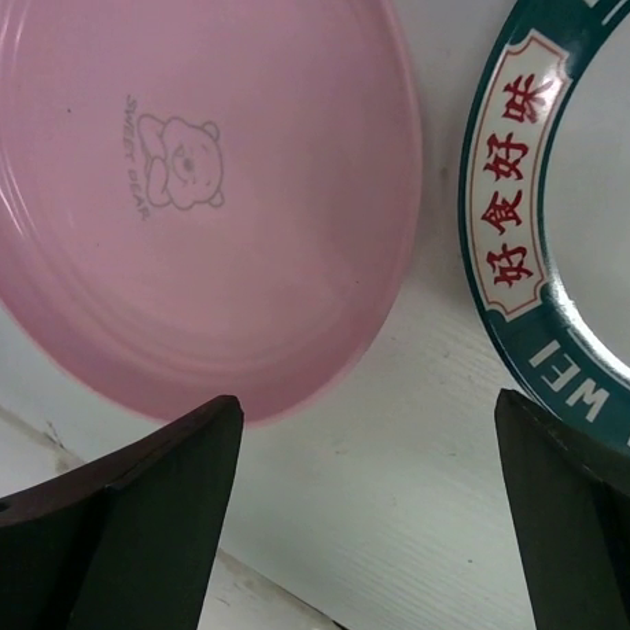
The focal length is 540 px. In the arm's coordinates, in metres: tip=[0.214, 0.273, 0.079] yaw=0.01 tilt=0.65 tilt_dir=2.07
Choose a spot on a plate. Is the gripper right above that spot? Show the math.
Plate: pixel (184, 179)
Where the gripper would land: (422, 344)
Error right in the image ≈ -0.093 m
Error up in the image ≈ 0.059 m
Image right, in the arm's axes = (cos(yaw), sin(yaw)) = (cos(0.01), sin(0.01)) = (1.000, 0.010)
Image up, in the arm's axes = (-sin(yaw), cos(yaw)) = (-0.010, 1.000)
Move = error right · image right + error up · image up = -0.093 · (1.000, 0.010) + 0.059 · (-0.010, 1.000) = (-0.094, 0.058) m
New position = tip + move = (0.214, 0.273) + (-0.094, 0.058) = (0.120, 0.331) m
Length of the move = √((-0.094)² + 0.058²) = 0.110 m
Lined up (within 0.02 m)? 0.110 ≥ 0.02, so no
